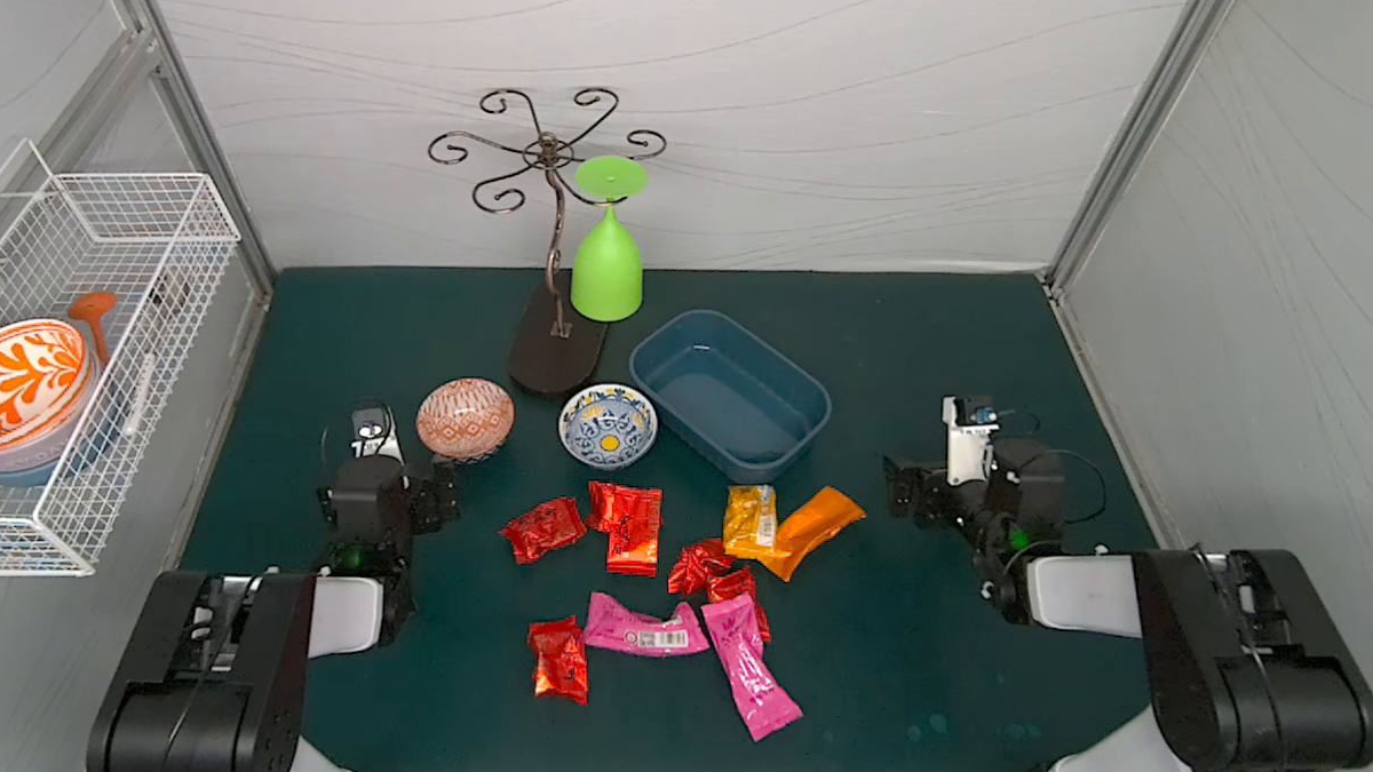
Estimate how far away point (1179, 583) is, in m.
0.51
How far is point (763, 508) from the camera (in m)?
0.96
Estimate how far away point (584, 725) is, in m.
0.84
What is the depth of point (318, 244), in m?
1.23
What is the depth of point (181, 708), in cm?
45.9
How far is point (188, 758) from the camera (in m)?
0.45
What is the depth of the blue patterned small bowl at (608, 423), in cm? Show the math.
True size ≈ 12.8 cm
Edges: (556, 423), (660, 423)
Size in pixels = 660 − 556 = 104 px
Focal length ≈ 840 px
Depth = focal length × true size / size in pixels = 840 × 12.8 / 104 = 103.4 cm
